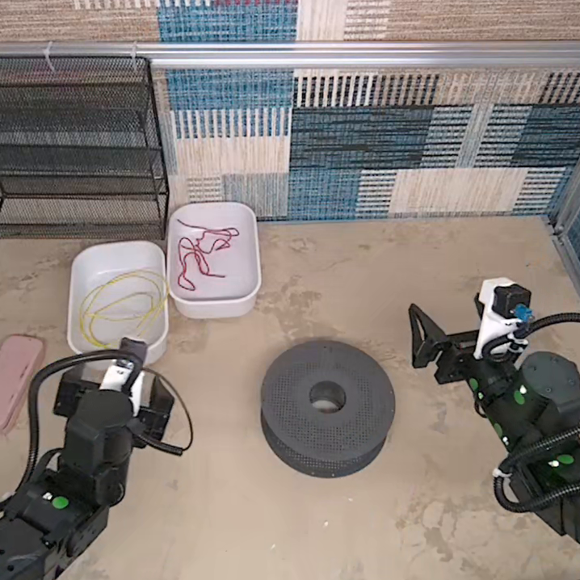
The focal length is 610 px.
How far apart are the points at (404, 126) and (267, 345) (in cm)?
47.4
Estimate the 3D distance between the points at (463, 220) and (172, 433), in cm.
74.6
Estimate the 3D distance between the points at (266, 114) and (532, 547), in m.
0.794
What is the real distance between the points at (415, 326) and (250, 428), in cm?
31.8
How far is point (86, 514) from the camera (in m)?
0.594
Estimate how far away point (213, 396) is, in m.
0.987
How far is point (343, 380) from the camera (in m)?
0.935
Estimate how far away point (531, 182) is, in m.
1.226
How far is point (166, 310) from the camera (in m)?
1.023
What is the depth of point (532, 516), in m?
0.865
